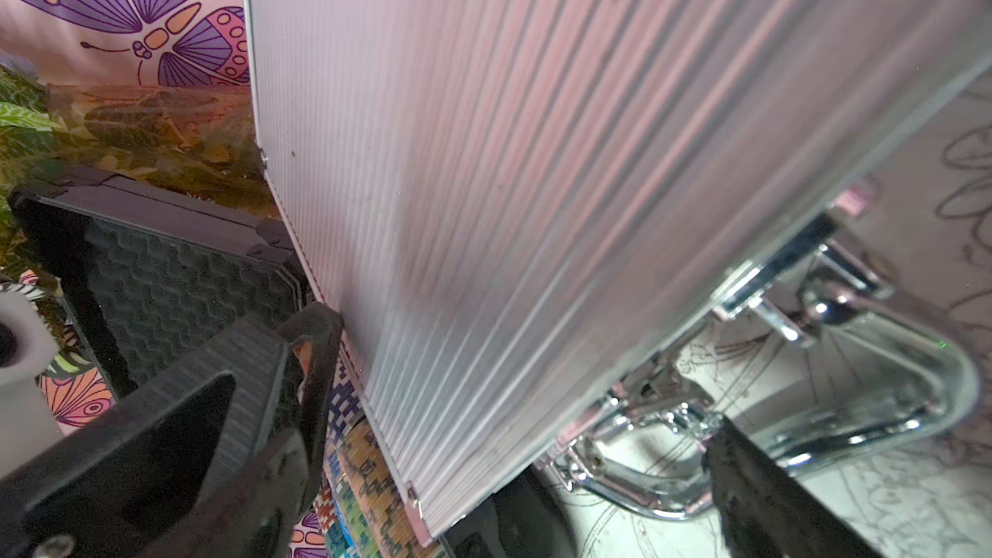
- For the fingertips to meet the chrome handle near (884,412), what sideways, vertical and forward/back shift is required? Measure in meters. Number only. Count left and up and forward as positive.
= -0.076, 0.018, -0.004
